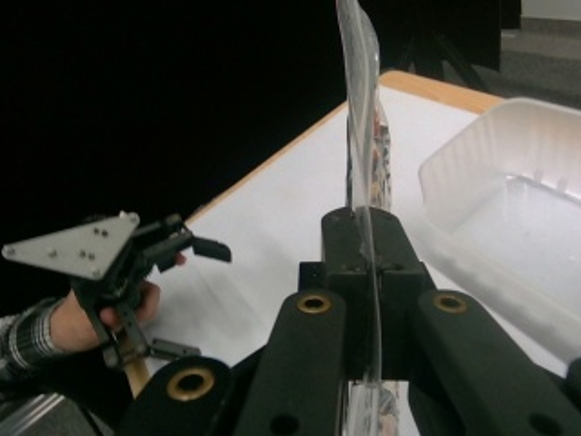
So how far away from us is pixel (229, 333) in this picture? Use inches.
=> 16.8 in.
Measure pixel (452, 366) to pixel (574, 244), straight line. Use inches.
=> 14.3 in.
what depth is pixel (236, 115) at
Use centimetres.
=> 119.5 cm.
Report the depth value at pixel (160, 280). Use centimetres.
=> 52.5 cm.
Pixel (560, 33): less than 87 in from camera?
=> Yes.
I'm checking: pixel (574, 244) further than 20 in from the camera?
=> No.
